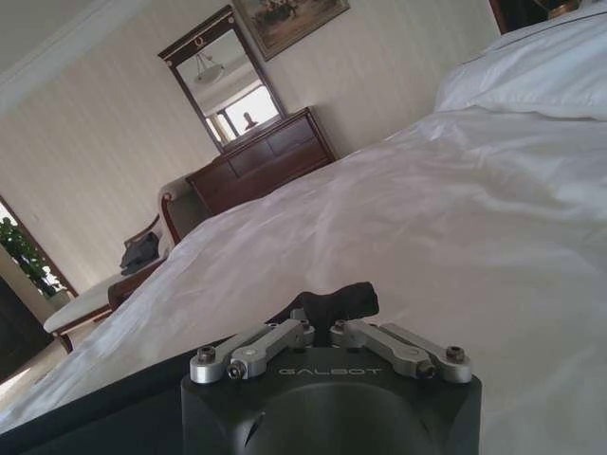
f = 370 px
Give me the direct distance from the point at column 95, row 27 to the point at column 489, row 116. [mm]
~3486 millimeters

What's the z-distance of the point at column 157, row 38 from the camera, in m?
Approximately 3.131 meters.

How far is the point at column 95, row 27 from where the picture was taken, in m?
The point at column 95, row 27 sits about 3.123 meters away.

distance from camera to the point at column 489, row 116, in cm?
80.9 centimeters, roughly.

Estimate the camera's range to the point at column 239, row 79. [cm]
That's 313.2 centimeters.

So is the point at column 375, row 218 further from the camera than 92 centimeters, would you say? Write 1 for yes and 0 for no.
0

